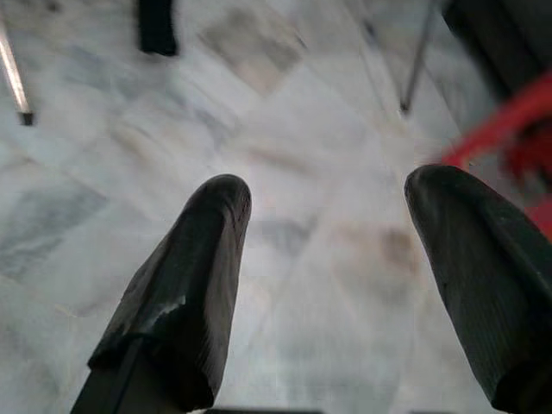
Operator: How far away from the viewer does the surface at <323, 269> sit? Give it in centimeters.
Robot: 83.0 centimeters
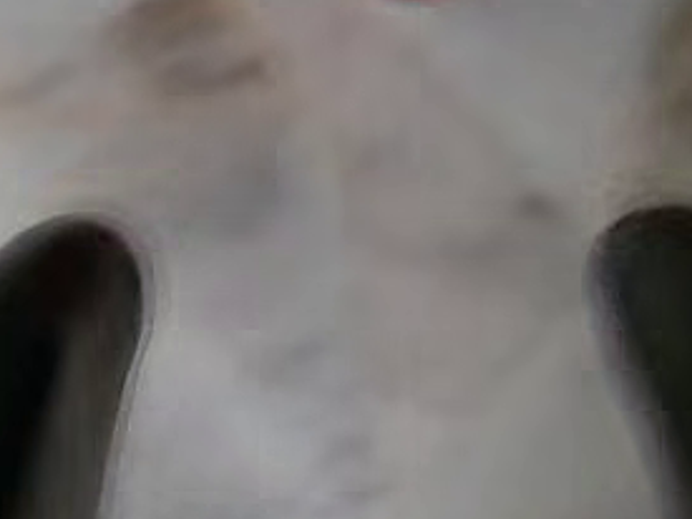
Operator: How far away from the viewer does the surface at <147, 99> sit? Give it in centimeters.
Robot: 72.8 centimeters
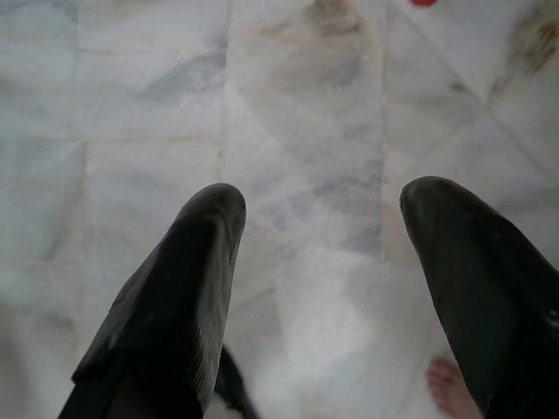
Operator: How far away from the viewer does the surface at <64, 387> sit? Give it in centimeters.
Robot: 66.9 centimeters
